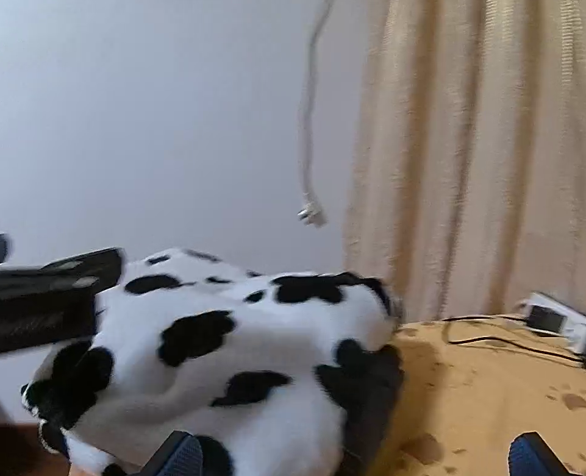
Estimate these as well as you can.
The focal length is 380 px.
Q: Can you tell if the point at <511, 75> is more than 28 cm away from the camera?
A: yes
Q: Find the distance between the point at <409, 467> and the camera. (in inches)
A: about 9.5 in
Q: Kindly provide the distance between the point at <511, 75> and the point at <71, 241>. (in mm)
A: about 1107 mm
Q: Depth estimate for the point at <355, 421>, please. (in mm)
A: about 187 mm
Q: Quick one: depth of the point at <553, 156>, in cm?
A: about 55.2 cm
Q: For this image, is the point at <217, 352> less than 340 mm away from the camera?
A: yes
